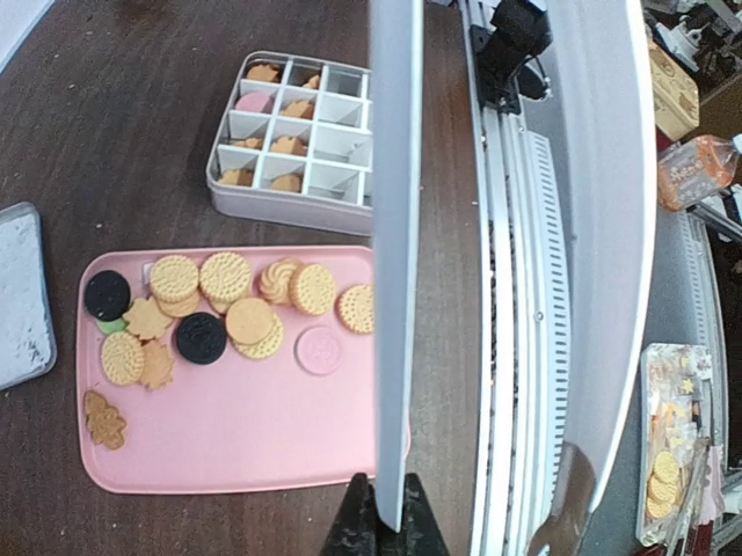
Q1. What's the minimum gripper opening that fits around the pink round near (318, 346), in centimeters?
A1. Looks like 4.1 centimeters.

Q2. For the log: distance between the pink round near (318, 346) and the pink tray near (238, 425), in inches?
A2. Estimated: 4.0 inches.

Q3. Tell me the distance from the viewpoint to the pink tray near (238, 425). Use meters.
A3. The depth is 0.314 meters.

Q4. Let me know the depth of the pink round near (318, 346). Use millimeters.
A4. About 349 millimeters from the camera.

